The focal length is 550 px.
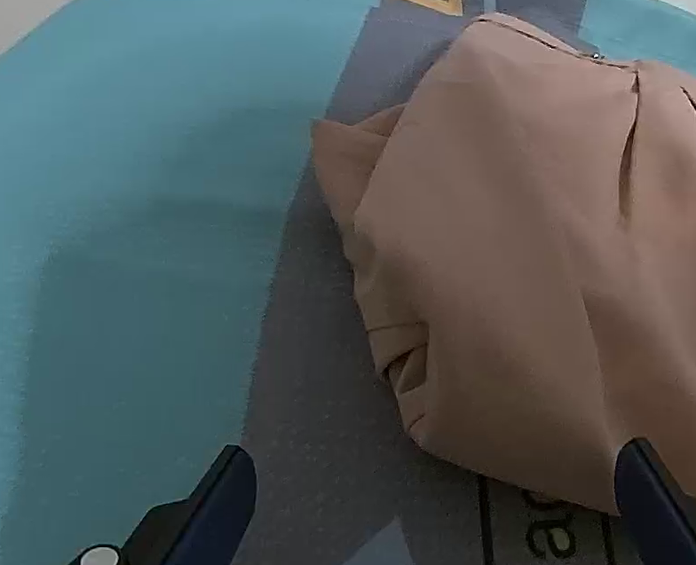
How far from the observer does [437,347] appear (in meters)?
0.136

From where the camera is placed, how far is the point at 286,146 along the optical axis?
0.236m

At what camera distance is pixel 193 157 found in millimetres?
226

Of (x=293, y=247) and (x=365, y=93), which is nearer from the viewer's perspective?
(x=293, y=247)

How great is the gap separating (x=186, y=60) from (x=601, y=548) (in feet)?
1.016

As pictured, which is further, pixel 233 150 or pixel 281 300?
pixel 233 150

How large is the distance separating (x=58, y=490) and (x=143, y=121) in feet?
0.571

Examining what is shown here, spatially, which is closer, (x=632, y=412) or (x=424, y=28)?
(x=632, y=412)

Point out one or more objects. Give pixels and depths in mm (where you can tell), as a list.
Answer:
- pink garment (653,263)
- bed (14,247): 186 mm

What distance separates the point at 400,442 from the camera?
0.152m

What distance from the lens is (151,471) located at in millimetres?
139

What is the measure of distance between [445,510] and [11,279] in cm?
17.0

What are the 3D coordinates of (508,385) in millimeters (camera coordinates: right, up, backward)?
(38, -25, -126)

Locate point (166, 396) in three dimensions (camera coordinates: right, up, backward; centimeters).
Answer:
(-5.5, -3.3, -15.5)

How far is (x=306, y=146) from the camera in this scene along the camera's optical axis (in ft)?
0.778

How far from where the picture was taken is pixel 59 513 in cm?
12.7

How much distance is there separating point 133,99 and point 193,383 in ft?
0.559

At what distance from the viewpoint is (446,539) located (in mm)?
133
